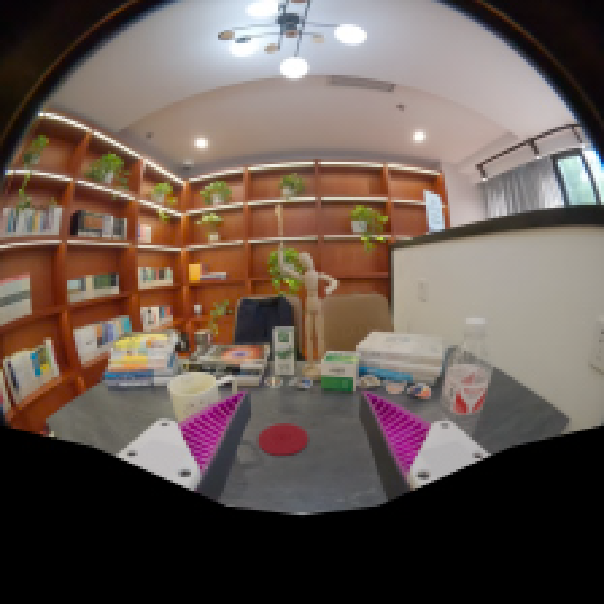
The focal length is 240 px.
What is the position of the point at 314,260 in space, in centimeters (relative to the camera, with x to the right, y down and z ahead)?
(12.0, -43.8, 249.8)

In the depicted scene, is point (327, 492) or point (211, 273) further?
point (211, 273)

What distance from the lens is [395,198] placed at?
2.354 metres

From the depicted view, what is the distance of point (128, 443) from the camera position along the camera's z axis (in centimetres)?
27.6

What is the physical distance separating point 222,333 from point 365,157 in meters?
2.592

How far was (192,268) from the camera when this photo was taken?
248.9 centimetres

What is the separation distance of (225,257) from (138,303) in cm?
116.0

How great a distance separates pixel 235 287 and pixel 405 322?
6.337 feet

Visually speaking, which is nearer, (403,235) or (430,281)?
(430,281)

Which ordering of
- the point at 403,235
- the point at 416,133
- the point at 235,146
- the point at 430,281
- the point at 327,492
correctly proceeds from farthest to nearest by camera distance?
the point at 403,235
the point at 235,146
the point at 416,133
the point at 430,281
the point at 327,492

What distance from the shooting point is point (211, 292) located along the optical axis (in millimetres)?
2631

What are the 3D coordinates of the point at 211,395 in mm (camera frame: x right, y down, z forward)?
(-143, 147, 330)

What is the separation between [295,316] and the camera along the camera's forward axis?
1222 millimetres

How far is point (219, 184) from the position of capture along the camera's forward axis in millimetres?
2218

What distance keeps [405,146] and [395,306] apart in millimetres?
1910

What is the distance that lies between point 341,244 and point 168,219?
6.593 ft

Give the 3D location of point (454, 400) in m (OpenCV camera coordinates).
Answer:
(0.194, 0.127, 0.236)

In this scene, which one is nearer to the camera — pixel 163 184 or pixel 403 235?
pixel 163 184

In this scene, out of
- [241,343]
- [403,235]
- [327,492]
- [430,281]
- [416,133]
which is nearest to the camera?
[327,492]

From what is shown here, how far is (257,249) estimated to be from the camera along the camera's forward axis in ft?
8.299

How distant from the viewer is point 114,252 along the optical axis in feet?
5.002

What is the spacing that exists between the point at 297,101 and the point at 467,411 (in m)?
2.120

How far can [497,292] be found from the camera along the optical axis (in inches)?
19.80
